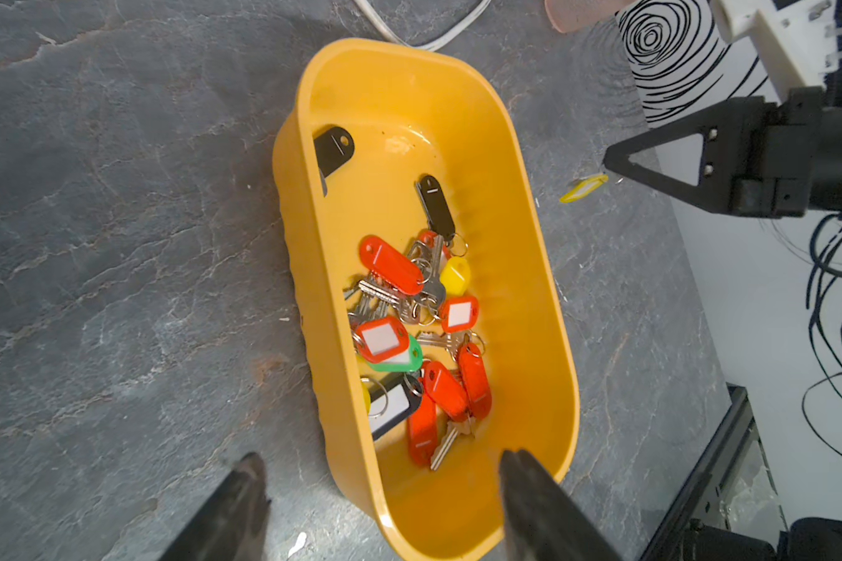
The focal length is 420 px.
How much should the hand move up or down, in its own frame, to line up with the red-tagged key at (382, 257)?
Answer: down by 1.9 in
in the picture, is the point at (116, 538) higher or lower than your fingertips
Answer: lower
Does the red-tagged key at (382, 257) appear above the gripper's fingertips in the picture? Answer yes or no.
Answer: yes
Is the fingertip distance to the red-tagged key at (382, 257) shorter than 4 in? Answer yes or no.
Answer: no
